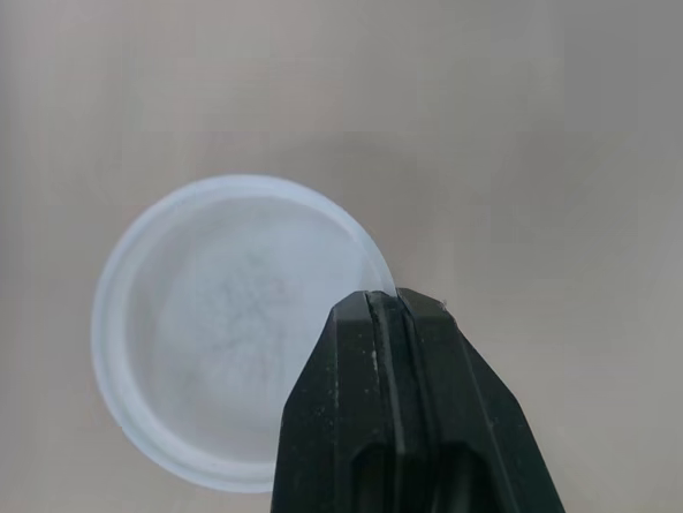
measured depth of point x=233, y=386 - 11 cm
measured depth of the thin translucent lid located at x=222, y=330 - 11 cm
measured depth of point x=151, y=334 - 11 cm
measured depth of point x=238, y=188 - 10 cm
